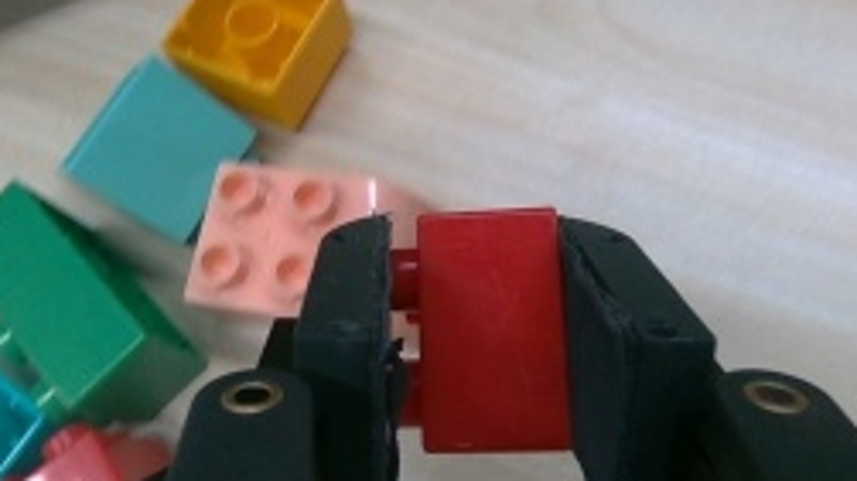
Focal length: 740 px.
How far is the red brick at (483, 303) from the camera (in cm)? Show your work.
Actual size ≈ 3.3 cm
Endpoints: (479, 214), (491, 452)
Size in the image = √((491 − 479)² + (452 − 214)²) = 238 px
Depth = focal length × actual size / size in the image = 740 × 3.3 / 238 = 10.3 cm
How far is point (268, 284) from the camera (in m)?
0.150
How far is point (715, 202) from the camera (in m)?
0.166
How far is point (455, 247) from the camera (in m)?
0.106
